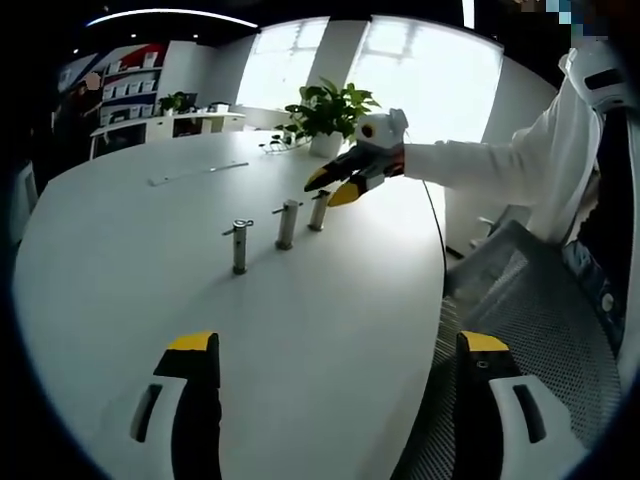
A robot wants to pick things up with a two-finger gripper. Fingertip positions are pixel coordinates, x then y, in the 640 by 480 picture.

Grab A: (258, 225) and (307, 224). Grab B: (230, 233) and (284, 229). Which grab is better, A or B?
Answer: A

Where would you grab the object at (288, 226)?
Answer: [[274, 215], [300, 234]]

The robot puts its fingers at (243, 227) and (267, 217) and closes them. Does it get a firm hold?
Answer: No

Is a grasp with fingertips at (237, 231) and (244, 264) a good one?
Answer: Yes

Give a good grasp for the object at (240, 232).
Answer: [[230, 263], [248, 229]]

